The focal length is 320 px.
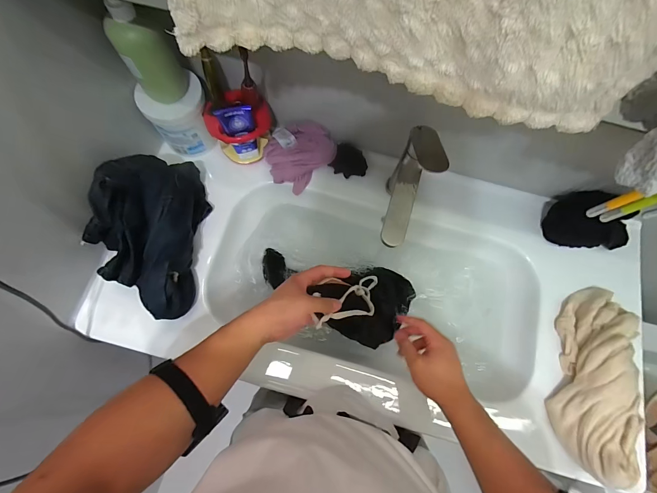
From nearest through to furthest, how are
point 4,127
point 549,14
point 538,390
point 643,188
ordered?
point 549,14, point 643,188, point 4,127, point 538,390

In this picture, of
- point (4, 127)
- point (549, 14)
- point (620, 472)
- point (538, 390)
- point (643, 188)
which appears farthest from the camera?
point (538, 390)

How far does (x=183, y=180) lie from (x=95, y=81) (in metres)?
0.20

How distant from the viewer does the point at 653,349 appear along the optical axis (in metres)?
1.04

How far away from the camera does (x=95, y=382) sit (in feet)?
2.18

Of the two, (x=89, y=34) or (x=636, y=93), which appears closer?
(x=636, y=93)

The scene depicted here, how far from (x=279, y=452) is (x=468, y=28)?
39.7 centimetres

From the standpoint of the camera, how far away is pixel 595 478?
1.586 feet

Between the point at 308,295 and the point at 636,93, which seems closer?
the point at 636,93

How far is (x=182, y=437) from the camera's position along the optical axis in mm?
332

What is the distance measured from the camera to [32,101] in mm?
421

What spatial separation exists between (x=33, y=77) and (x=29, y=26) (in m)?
0.06

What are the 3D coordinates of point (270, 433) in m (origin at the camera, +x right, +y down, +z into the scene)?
(-0.065, 0.212, 0.357)

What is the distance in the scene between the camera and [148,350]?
540 mm

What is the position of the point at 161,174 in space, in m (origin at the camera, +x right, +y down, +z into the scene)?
(-0.287, -0.123, 0.540)

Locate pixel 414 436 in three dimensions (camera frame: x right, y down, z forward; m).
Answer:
(0.128, 0.282, 0.467)

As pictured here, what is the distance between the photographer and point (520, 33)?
0.20 meters

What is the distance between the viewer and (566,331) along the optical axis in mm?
567

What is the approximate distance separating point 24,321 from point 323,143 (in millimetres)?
575

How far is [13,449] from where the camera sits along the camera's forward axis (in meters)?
0.52

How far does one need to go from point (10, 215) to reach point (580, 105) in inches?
26.12

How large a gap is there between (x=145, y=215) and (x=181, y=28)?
36.5 centimetres

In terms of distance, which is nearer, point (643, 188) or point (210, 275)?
point (643, 188)
